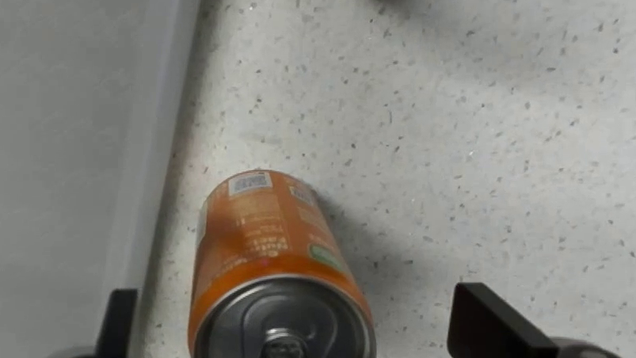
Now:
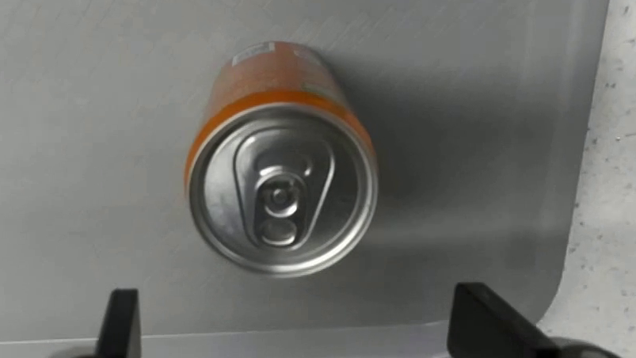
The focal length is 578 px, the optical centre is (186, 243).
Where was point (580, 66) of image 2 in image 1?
[145, 207]
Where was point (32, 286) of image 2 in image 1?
out of view
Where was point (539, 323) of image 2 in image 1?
out of view
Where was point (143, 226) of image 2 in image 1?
out of view
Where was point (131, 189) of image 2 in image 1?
out of view
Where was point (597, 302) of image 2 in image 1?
out of view
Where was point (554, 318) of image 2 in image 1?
out of view
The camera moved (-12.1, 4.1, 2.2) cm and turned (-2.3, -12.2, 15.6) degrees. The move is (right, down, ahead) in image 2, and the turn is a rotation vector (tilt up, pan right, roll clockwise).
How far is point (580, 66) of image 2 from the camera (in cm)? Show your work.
In image 1: (145, 207)
Lens distortion: small
Corrected for the turn = (145, 207) rotated by (2.3, 12.2, -15.6) degrees = (256, 179)
Parallax in x = 256 − 580 = -324 px
Pixels from centre = 256 − 186 = 70 px
Depth = (focal length × move right − pixels from centre × move ahead) ÷ parallax = (578 × (-12.1) − 70 × 2.2) ÷ (-324) = (-6993.8 − 154) ÷ (-324) = -7147.8 ÷ (-324) = 22.1 cm
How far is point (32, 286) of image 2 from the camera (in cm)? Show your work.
In image 1: out of view, so can't triangulate
Estimated depth ≈ 31.5 cm
